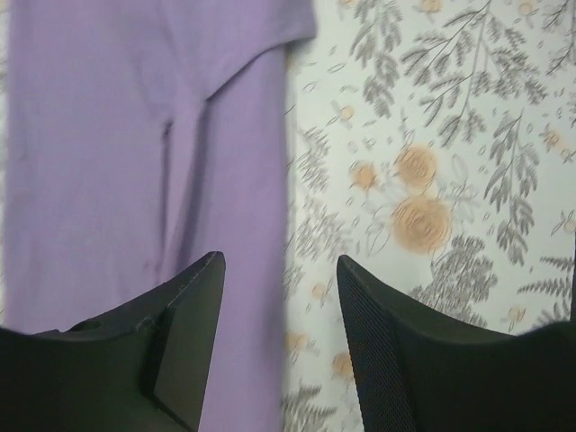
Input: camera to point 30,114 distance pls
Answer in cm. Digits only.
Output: 27.6
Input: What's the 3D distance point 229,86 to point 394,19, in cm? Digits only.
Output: 13.2
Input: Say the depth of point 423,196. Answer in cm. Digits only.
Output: 25.5
